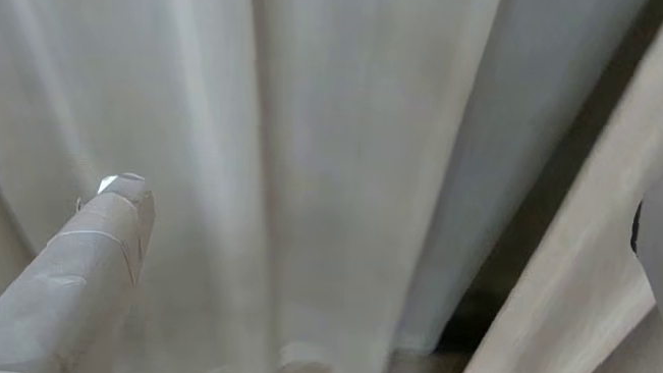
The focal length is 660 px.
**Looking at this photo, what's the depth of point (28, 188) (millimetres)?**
686mm

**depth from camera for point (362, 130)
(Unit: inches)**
22.7in

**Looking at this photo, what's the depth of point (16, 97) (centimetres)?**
57.4cm

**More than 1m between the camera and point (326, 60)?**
no

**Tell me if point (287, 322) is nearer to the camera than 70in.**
yes

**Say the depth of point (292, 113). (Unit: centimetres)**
59.3cm

